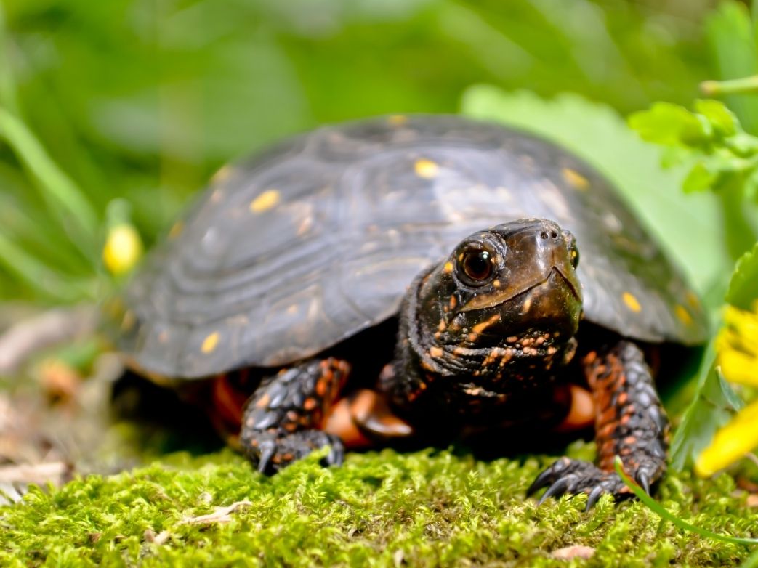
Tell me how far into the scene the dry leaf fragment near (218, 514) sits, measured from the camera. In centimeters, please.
13.7 cm
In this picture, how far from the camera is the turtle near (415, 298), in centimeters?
16.2 cm
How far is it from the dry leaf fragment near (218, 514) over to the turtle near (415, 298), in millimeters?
41 mm
